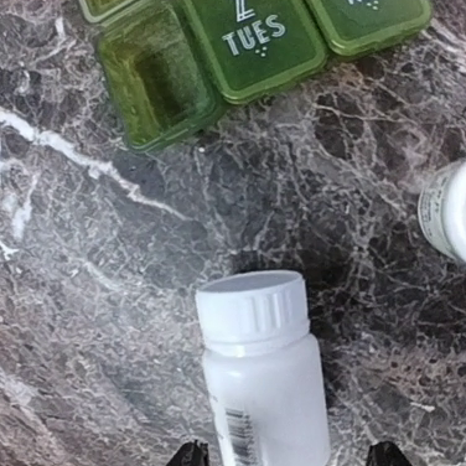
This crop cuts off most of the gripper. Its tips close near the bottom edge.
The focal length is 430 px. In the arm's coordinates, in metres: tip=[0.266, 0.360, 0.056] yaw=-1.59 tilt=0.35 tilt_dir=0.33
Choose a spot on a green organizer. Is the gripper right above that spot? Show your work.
Green organizer: pixel (236, 24)
Where the gripper would land: (292, 442)
Gap right in the image ≈ -0.013 m
Gap up in the image ≈ 0.107 m
Image right, in the arm's axes = (cos(yaw), sin(yaw)) = (cos(-1.59), sin(-1.59)) = (-0.019, -1.000)
Image up, in the arm's axes = (-sin(yaw), cos(yaw)) = (1.000, -0.019)
Move = gap right * image right + gap up * image up = -0.013 * (-0.019, -1.000) + 0.107 * (1.000, -0.019) = (0.107, 0.011) m
New position = tip + move = (0.266, 0.360) + (0.107, 0.011) = (0.373, 0.371) m
Length of the move = sqrt(0.107^2 + 0.011^2) = 0.108 m
Lined up (within 0.02 m)? 0.108 >= 0.02, so no
